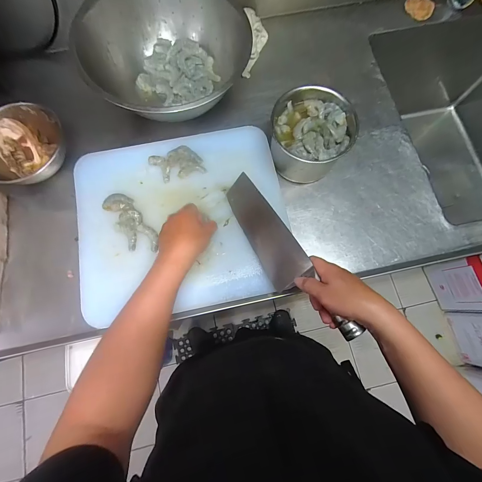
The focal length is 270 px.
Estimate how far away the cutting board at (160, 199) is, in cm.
50.5
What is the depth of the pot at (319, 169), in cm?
53.4
